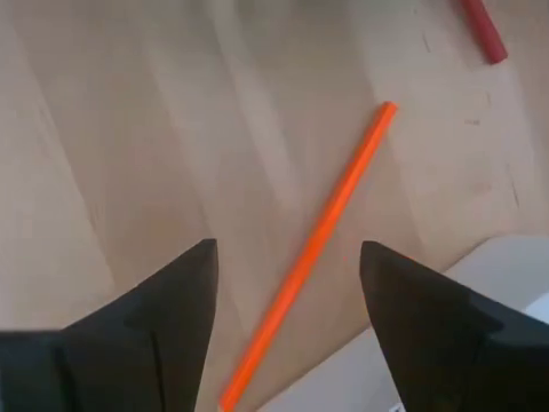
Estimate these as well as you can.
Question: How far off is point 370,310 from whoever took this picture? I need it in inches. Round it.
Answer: 4

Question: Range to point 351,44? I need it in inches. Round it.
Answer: 7

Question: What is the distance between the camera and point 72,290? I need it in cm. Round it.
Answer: 16

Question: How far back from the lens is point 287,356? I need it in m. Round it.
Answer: 0.18

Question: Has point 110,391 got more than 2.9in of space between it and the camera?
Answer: no

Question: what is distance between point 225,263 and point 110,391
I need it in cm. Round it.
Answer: 12

